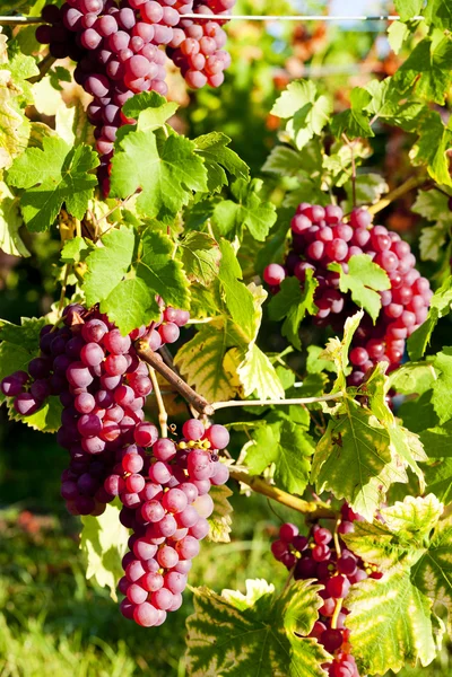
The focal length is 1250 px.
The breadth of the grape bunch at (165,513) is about 0.070 m.
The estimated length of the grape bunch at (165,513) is 0.137 m.
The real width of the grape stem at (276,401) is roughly 0.003 m.
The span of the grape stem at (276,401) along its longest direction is 0.087 m.
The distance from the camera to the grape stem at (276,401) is 0.863 m.
